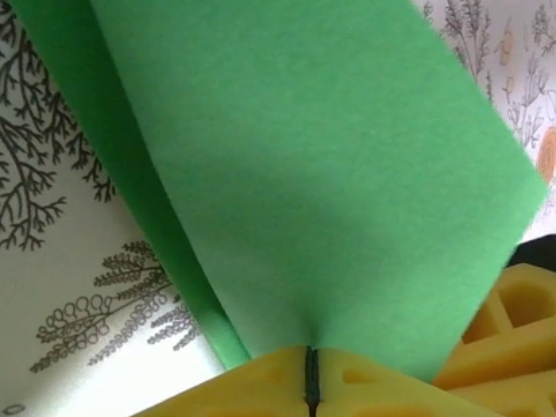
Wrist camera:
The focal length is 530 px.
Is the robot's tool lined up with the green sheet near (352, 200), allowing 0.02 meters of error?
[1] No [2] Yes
1
